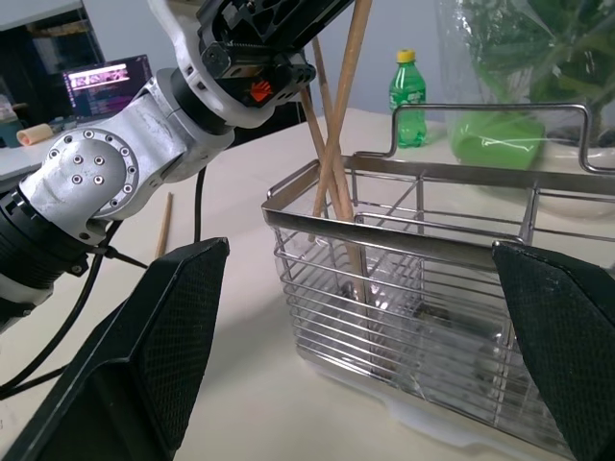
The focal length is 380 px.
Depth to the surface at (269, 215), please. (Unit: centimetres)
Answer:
20.5 cm
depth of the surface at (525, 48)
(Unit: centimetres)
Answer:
33.1 cm
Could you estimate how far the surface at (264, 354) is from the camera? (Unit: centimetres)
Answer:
31.4 cm
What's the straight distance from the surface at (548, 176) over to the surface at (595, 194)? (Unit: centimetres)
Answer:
2.3 cm
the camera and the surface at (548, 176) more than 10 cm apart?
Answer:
Yes
